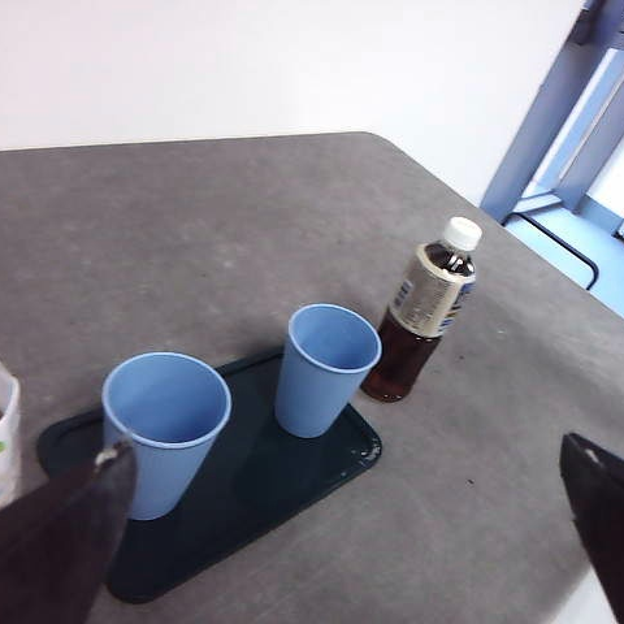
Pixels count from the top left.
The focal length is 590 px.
Sweeping across the picture rightward, which of the cups or the dark bottle at (425, 313) gets touched first? -> the cups
Coming at the cups from the same side as the dark bottle at (425, 313): is that the left or right in the camera image? -> right
